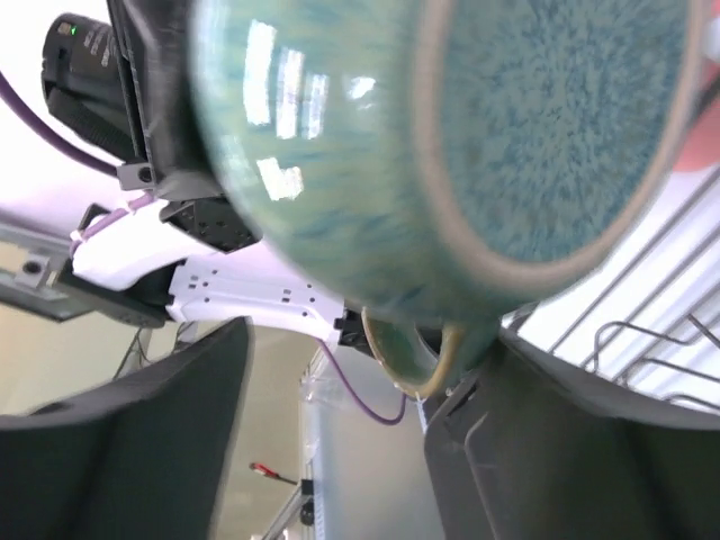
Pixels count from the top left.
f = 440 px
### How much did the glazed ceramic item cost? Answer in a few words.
Can't tell from the photo.

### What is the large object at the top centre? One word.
Mug

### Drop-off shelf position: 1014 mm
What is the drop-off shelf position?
The drop-off shelf position is 1014 mm.

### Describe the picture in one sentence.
A close-up from a gripper shows a glossy blue-green ceramic mug held upside down or tilted near a wire rack, with a white and black robot arm in the background.

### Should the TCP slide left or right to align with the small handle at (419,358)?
Right, I think.

